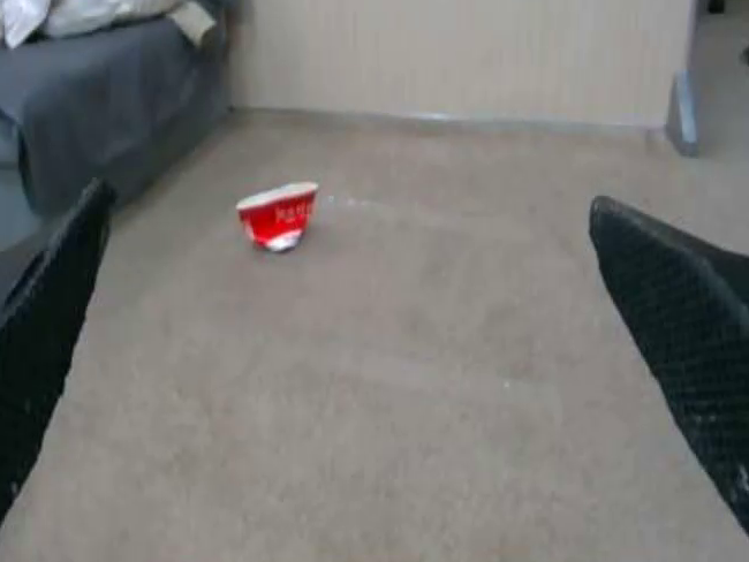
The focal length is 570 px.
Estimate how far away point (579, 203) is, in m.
1.12
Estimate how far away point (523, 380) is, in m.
0.77
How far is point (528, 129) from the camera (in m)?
1.43
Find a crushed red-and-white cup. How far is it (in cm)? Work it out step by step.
Location: (275, 215)
Edges: (246, 230), (312, 210)
Size in the image = √((312 − 246)² + (230 − 210)²) = 69 px
True size ≈ 13.3 cm
Distance = focal length × true size / size in the image = 570 × 13.3 / 69 = 109.9 cm
